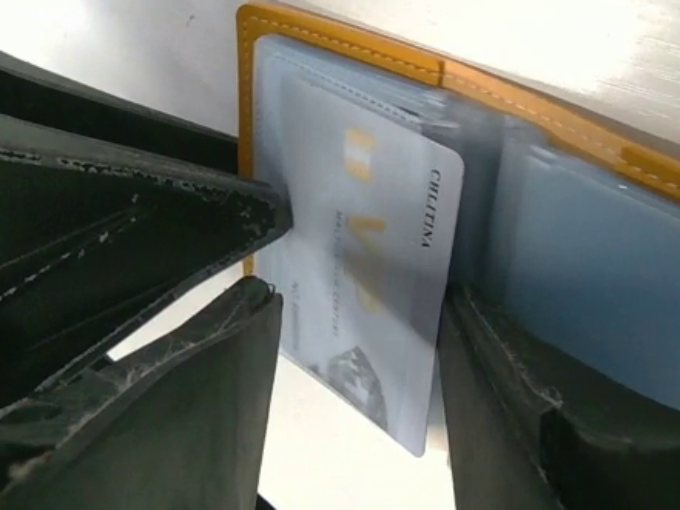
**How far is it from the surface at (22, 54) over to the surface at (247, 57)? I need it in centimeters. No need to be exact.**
15 centimeters.

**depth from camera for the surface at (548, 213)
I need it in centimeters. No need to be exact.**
12 centimeters.

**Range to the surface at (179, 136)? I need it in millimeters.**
180 millimeters.

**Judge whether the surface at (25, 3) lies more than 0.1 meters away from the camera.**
Yes.

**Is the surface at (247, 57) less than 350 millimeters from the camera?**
Yes.

